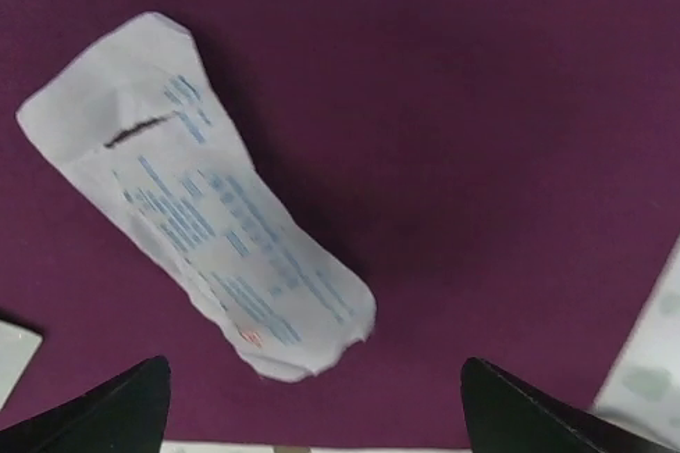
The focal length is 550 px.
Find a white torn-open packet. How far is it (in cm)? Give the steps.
Pixel: (205, 200)
Edge pixels: (82, 54), (335, 363)
Size in pixels = sqrt((335 - 82)^2 + (363 - 54)^2) = 399 px
Real size: about 11.3 cm
Depth = focal length * real size / size in pixels = 550 * 11.3 / 399 = 15.6 cm
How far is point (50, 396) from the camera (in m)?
0.206
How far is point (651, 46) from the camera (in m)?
0.120
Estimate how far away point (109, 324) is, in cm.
18.2
